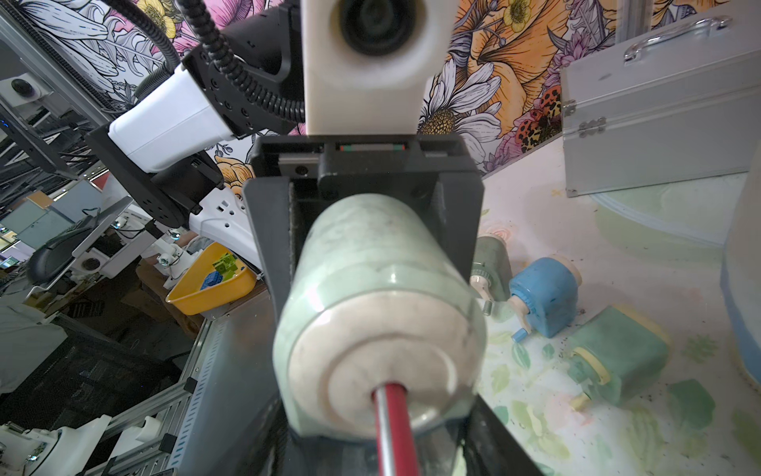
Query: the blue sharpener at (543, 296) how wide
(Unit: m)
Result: 0.065m wide.
